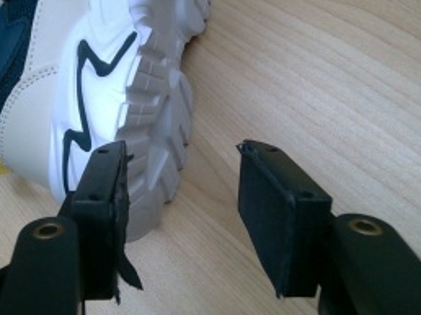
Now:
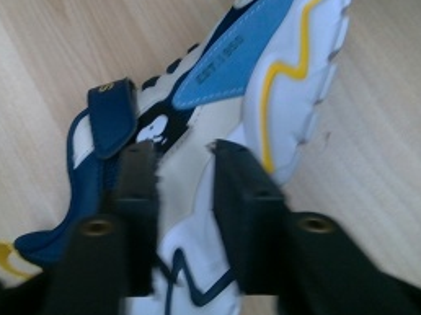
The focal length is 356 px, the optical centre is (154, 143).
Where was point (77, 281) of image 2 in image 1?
on the gripper
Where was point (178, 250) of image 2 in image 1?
[81, 42]
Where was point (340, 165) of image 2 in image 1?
[274, 10]
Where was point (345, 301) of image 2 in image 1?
on the gripper
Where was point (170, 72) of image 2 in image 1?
out of view
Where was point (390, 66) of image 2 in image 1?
out of view
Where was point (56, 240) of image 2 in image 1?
out of view
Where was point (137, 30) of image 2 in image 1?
out of view
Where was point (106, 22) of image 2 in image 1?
out of view
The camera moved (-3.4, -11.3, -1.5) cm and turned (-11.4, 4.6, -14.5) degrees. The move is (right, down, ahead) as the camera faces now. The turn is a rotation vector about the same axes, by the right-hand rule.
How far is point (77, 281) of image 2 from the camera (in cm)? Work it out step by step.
Same point in image 1: it moves with the camera, so can't triangulate
Depth by eye: about 5.7 cm
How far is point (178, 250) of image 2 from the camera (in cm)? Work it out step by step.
Same point in image 1: (81, 42)
Lens distortion: small
Corrected for the turn = (81, 42) rotated by (11.4, -4.6, 14.5) degrees = (83, -63)
Parallax in y = -63 - 250 = -313 px
Pixels from centre = -63 - 143 = -206 px
Depth = (focal length * move down - pixels from centre * move ahead) / parallax = (356 * (-11.3) - (-206) * (-1.5)) / (-313) = (-4022.8 - 309) / (-313) = -4331.8 / (-313) = 13.8 cm
